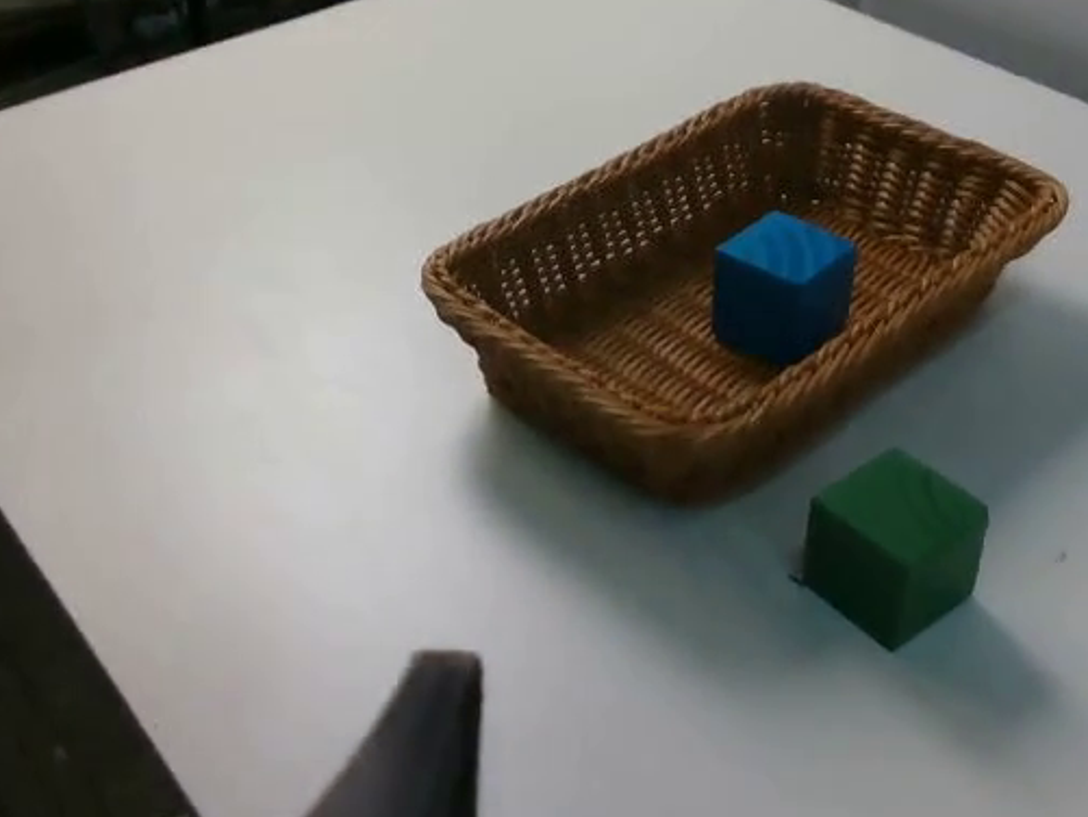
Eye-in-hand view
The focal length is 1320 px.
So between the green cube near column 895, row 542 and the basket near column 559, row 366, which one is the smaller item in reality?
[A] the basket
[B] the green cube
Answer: [B]
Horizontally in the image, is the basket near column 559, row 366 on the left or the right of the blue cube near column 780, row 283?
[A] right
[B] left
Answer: [B]
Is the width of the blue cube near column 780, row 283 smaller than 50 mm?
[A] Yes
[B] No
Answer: [B]
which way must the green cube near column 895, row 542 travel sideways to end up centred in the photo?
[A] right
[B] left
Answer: [B]
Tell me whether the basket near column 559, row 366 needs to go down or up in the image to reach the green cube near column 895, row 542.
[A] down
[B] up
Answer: [A]
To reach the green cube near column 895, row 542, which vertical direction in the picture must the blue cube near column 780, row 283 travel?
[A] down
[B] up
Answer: [A]
